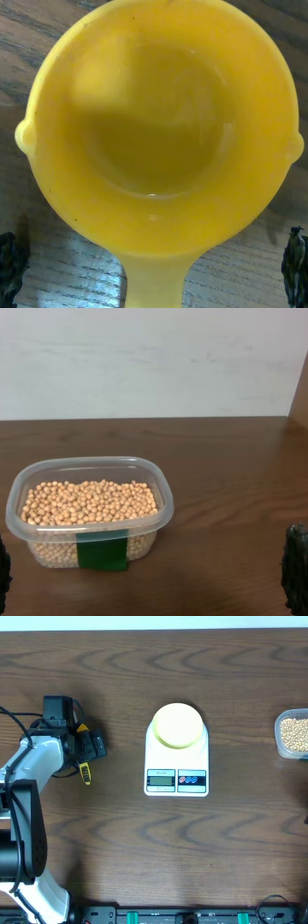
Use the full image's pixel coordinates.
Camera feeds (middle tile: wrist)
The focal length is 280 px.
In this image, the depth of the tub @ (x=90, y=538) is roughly 23.4 cm.
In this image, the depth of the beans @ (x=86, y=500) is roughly 27.8 cm.
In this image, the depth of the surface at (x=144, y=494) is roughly 29.7 cm.
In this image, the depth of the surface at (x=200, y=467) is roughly 46.3 cm.
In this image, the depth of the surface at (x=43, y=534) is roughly 22.9 cm.
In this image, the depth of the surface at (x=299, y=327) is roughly 60.7 cm.
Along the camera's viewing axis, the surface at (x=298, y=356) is 64.1 cm out.
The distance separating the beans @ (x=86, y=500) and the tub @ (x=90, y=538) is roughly 5.3 cm.
